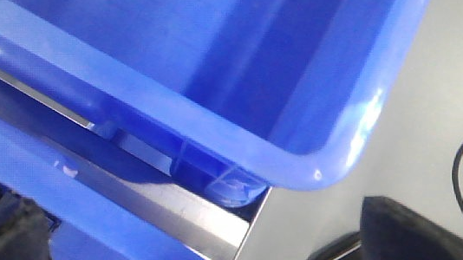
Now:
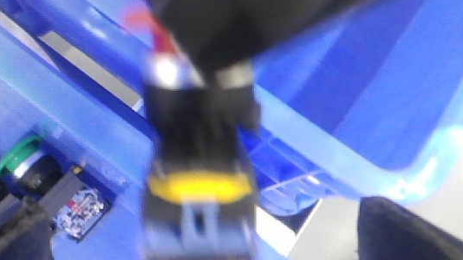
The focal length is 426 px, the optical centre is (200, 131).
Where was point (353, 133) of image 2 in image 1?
[294, 116]
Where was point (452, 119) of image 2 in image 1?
[361, 94]
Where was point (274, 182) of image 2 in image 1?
[213, 177]
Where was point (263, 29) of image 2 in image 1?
moved
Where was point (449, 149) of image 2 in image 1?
[363, 126]
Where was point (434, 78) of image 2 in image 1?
[354, 53]
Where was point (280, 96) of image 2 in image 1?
[225, 86]
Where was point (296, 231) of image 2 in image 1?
[250, 222]
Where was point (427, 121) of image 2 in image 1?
[343, 100]
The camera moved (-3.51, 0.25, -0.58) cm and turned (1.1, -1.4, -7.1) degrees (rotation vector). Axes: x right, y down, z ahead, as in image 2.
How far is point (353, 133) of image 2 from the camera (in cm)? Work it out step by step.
In image 1: (294, 116)
Lens distortion: small
Corrected for the turn = (294, 116) rotated by (-1.1, 1.4, 7.1) degrees = (306, 137)
Parallax in x = 306 - 353 = -47 px
Pixels from centre = 306 - 200 = 106 px
Depth = (focal length * move right - pixels from centre * move ahead) / parallax = (426 * (-3.51) - 106 * (-0.58)) / (-47) = (-1495.26 - (-61.48)) / (-47) = -1433.78 / (-47) = 30.5 cm
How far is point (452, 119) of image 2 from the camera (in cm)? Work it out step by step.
In image 1: (361, 94)
Lens distortion: small
Corrected for the turn = (361, 94) rotated by (-1.1, 1.4, 7.1) degrees = (376, 123)
Parallax in x = 376 - 452 = -76 px
Pixels from centre = 376 - 200 = 176 px
Depth = (focal length * move right - pixels from centre * move ahead) / parallax = (426 * (-3.51) - 176 * (-0.58)) / (-76) = (-1495.26 - (-102.08)) / (-76) = -1393.18 / (-76) = 18.3 cm
